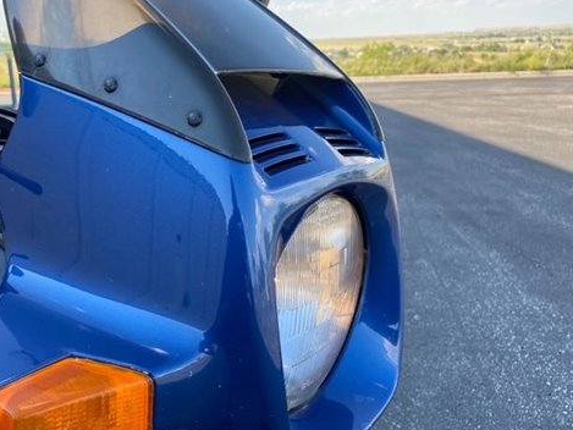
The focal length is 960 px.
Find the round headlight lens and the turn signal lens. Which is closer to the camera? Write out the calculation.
Round headlight lens: at (317, 293), depth ~ 74.8 cm
Turn signal lens: at (67, 413), depth ~ 65.8 cm
Compare the depths: 65.8 < 74.8
Answer: turn signal lens
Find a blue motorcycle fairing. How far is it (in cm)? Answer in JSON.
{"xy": [175, 291], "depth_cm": 66.3}
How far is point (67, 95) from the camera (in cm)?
72.0
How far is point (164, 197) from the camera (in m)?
0.67
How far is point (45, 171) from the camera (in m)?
0.72
